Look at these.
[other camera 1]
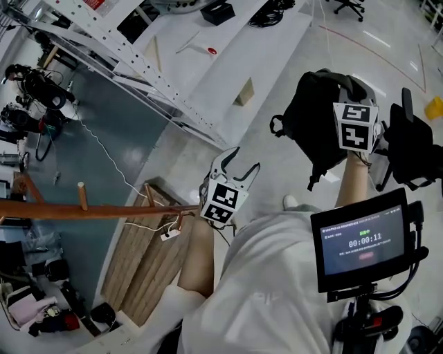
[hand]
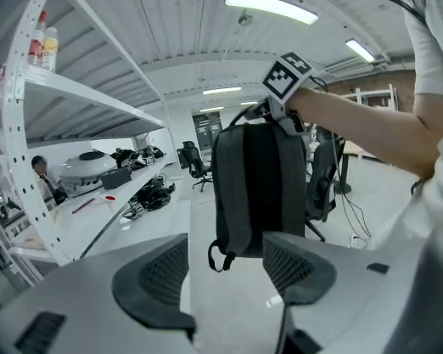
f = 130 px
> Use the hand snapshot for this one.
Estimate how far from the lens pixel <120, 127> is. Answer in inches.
About 36.3 inches
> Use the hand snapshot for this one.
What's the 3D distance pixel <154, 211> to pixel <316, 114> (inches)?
About 49.9 inches
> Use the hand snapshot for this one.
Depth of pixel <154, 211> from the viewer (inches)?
About 42.7 inches
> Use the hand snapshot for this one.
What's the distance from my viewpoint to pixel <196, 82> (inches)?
About 140.6 inches
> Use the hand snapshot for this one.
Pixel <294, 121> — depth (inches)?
About 9.5 inches
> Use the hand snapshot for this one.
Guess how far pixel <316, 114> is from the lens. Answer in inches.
About 7.8 inches
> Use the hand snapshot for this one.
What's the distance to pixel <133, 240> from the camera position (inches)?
About 28.6 inches
